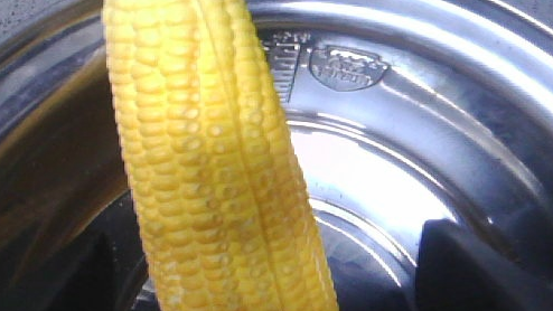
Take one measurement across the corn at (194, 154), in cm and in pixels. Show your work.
Real size ≈ 4.4 cm
Endpoints: (128, 172), (288, 130)
Size in the image = √((288 − 128)² + (172 − 130)²) = 165 px
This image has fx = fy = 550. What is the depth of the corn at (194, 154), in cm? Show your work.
Distance = focal length × real size / size in the image = 550 × 4.4 / 165 = 14.7 cm
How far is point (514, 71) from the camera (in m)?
0.171
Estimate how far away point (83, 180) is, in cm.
19.4
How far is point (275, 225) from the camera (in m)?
0.148
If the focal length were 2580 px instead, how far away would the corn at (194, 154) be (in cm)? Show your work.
Distance = focal length × real size / size in the image = 2580 × 4.4 / 165 = 68.8 cm
